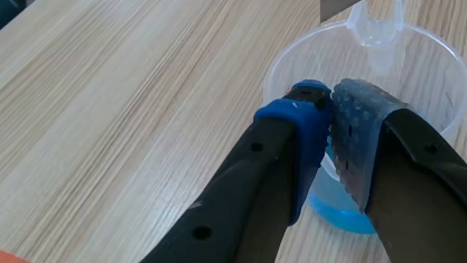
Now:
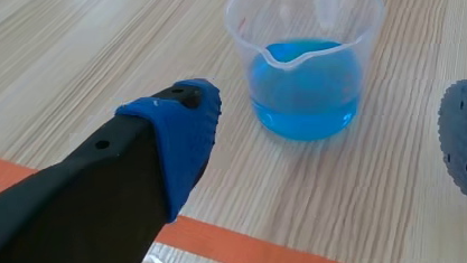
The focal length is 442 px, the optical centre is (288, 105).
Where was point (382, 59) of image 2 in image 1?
hidden
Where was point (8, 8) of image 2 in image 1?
[23, 56]
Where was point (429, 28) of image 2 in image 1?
out of view
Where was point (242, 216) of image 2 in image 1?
out of view
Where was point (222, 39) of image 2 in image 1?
[260, 88]
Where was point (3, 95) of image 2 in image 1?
[18, 169]
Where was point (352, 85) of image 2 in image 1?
hidden
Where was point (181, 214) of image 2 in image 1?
out of view
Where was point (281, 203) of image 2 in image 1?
out of view
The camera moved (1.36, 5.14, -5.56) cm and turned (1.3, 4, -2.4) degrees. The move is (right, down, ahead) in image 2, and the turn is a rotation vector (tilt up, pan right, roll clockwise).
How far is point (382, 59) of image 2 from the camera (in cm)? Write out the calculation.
Same point in image 1: hidden, so can't triangulate
Depth by eye: about 35.8 cm
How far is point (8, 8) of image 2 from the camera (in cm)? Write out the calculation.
Same point in image 1: (23, 56)
Lens distortion: small
Corrected for the turn = (23, 56) rotated by (-1.3, -4, 2.4) degrees = (-18, 52)
Parallax in y = 52 - 8 = 44 px
Pixels from centre = 52 - 105 = -53 px
Depth = (focal length * move down - pixels from centre * move ahead) / parallax = (442 * 5.14 - (-53) * (-5.56)) / 44 = (2271.88 - 294.68) / 44 = 1977.2 / 44 = 44.9 cm
